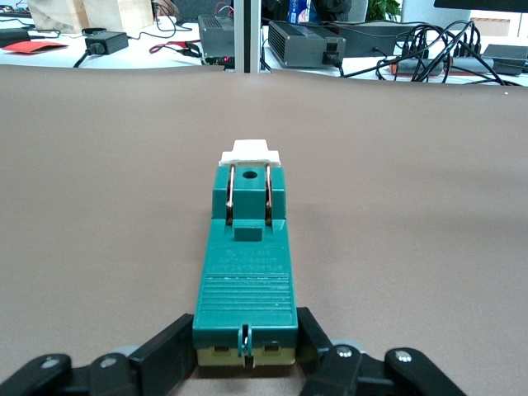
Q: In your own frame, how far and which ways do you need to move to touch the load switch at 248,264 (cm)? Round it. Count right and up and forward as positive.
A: 0, 3, -1
